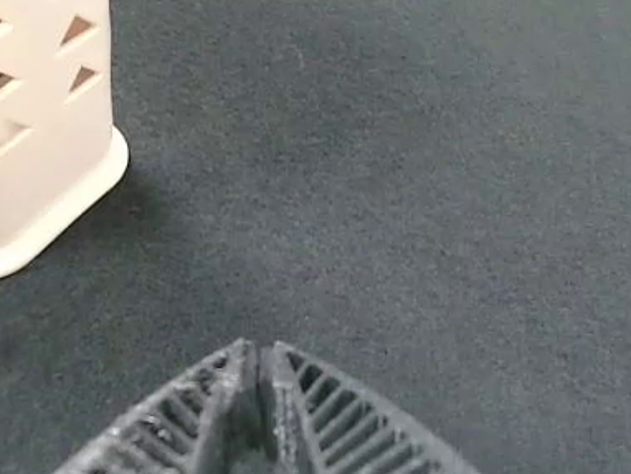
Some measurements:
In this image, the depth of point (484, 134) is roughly 26.8 centimetres.
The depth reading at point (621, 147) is 27.4 centimetres.
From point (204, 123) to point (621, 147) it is 15.0 centimetres.
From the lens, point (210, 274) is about 21.6 centimetres away.
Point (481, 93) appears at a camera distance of 28.0 centimetres.
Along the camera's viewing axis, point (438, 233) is 23.8 centimetres out.
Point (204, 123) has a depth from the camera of 25.1 centimetres.
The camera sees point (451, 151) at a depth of 26.0 centimetres.
